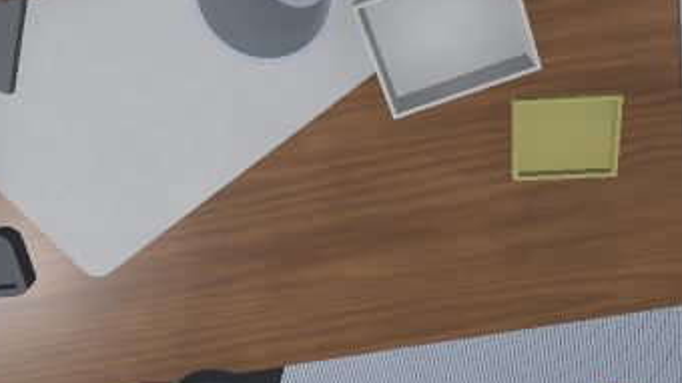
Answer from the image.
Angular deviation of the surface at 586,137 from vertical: 90°
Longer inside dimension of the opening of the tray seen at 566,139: 2.6 inches
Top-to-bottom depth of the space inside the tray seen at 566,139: 0.4 inches
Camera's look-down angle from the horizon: 66°
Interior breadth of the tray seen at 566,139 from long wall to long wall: 2.1 inches
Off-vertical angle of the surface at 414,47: 90°
